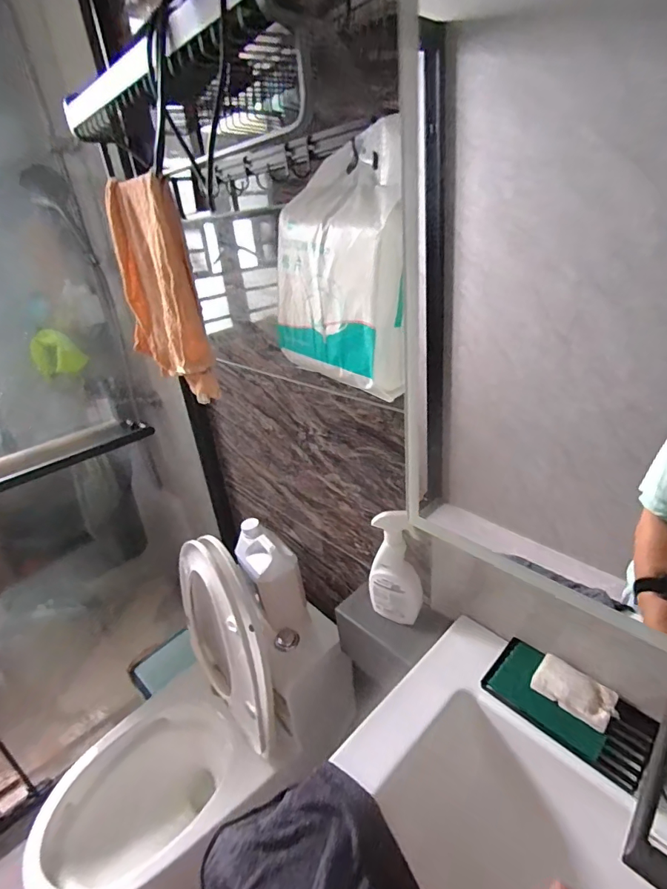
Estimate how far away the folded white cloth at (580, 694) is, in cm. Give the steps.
Opposite edges: (537, 667), (617, 716)
True size ≈ 13.4 cm
Size in pixels = √((617 − 537)² + (716 − 667)²) = 94 px
Focal length ≈ 440 px
Distance = focal length × true size / size in pixels = 440 × 13.4 / 94 = 62.7 cm
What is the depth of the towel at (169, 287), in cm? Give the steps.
Opposite edges: (143, 175), (198, 402)
True size ≈ 42.7 cm
Size in pixels = √((198 − 143)² + (402 − 175)²) = 234 px
Distance = focal length × true size / size in pixels = 440 × 42.7 / 234 = 80.3 cm
